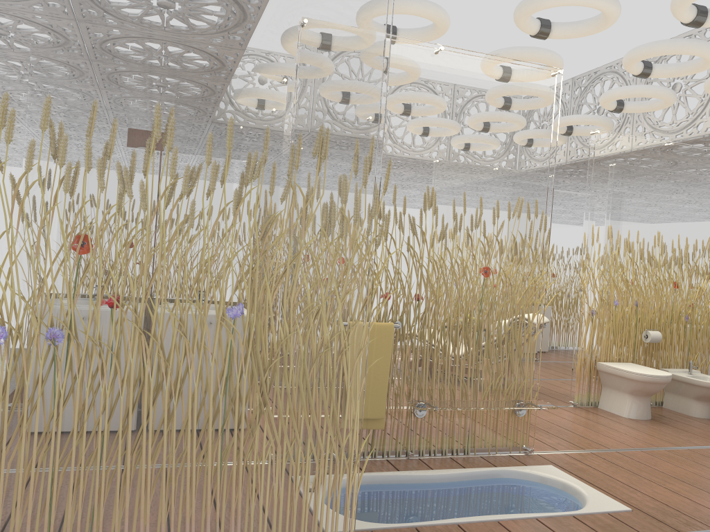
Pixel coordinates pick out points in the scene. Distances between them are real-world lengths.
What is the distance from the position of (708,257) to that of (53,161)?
6167 mm

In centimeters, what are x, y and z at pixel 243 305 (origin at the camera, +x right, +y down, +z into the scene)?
(-41, 15, 226)

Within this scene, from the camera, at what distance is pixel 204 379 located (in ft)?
7.30

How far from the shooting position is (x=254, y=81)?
2247 millimetres

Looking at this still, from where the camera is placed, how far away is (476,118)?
393cm

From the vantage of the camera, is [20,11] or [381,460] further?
[381,460]

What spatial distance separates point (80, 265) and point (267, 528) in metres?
1.18

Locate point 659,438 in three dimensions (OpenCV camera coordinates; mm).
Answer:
(2387, 1358, 4828)

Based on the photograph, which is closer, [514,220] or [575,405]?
[514,220]

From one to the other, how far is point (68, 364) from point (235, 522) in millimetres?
837

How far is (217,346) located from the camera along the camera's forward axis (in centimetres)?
224

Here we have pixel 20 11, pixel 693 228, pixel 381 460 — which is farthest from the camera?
pixel 693 228

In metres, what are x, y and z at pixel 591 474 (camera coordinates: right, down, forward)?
(1.48, 1.30, 3.84)

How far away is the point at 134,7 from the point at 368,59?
857mm

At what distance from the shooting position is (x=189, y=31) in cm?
217

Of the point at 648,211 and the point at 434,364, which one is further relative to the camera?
the point at 648,211

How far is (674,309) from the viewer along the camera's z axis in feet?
19.9

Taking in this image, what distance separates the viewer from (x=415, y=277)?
383 cm

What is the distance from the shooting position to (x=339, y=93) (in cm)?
235

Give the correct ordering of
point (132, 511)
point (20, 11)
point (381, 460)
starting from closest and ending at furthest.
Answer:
point (20, 11), point (132, 511), point (381, 460)

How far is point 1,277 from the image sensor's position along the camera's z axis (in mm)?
2010

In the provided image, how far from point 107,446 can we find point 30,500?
29cm

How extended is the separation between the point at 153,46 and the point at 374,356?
2177 millimetres
